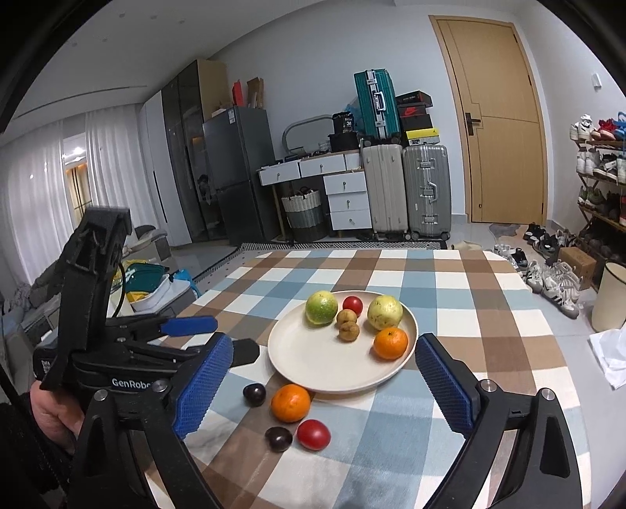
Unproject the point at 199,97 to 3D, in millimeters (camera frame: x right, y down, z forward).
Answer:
(-1406, -1956, 1901)

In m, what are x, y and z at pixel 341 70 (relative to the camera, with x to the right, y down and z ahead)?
(0.166, -1.930, 1.708)

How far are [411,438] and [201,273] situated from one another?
7.067ft

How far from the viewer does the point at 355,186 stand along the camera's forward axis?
5.928 feet

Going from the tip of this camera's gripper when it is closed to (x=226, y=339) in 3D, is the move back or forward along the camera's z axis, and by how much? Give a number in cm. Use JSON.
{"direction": "back", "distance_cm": 2.2}

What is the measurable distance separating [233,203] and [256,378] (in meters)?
2.301

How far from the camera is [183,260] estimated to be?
8.335 ft

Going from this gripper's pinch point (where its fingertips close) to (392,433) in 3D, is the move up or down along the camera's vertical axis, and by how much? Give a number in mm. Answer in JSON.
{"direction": "down", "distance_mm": 119}

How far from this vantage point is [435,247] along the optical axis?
5.249ft

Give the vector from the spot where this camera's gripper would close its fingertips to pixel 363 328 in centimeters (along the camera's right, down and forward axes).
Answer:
(5.5, 4.4, 20.4)

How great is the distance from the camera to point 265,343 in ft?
1.132

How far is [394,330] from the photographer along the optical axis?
270 mm

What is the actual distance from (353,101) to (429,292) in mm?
2188

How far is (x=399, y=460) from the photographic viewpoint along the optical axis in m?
0.157

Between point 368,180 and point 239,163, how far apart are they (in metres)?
1.219

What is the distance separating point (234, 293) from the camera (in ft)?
1.676

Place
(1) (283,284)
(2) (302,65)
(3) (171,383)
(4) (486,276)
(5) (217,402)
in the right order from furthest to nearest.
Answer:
(2) (302,65), (1) (283,284), (4) (486,276), (5) (217,402), (3) (171,383)

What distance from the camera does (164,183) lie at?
2.632 metres

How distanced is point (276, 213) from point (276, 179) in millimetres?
475

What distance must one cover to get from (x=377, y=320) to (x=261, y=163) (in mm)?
2313

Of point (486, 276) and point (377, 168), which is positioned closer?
point (486, 276)

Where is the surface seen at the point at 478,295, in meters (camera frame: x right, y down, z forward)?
(0.264, 0.040, 0.351)

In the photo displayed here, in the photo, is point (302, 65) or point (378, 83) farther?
point (302, 65)

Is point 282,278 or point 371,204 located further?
point 371,204

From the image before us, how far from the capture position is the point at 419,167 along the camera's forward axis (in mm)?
1524

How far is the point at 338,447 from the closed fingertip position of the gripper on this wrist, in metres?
0.140

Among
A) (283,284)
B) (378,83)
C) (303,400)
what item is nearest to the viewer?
(303,400)
